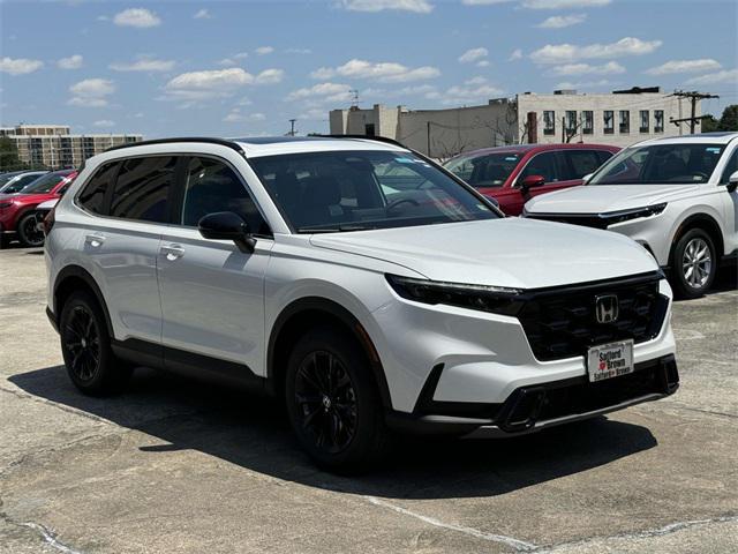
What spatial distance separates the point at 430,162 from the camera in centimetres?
709

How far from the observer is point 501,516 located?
15.3 ft

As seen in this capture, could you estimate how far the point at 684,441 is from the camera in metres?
5.77

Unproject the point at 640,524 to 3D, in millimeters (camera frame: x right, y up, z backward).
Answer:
(1204, -1097, -4484)

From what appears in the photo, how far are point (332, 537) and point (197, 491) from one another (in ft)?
3.47

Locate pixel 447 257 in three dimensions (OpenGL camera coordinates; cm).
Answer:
(39, 10, -505)

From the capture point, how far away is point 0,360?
917cm

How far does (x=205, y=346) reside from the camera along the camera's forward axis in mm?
6168

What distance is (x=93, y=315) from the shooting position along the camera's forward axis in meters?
7.29

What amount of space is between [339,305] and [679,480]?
1.93 m

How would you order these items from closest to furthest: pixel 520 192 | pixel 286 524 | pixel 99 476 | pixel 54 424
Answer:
1. pixel 286 524
2. pixel 99 476
3. pixel 54 424
4. pixel 520 192

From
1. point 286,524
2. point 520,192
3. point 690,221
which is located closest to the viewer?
point 286,524

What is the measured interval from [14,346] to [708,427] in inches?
265

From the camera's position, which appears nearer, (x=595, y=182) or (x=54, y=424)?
(x=54, y=424)

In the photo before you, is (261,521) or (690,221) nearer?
(261,521)

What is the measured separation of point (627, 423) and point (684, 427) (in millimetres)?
336

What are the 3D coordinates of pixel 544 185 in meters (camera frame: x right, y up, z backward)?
(2.44, 1.27, -14.04)

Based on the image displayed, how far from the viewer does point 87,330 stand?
7465 millimetres

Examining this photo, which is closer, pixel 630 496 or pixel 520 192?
pixel 630 496

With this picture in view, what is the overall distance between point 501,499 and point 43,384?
14.9ft

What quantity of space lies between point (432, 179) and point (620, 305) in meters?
1.90

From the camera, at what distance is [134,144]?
7.46 meters

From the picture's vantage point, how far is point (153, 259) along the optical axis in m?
6.57
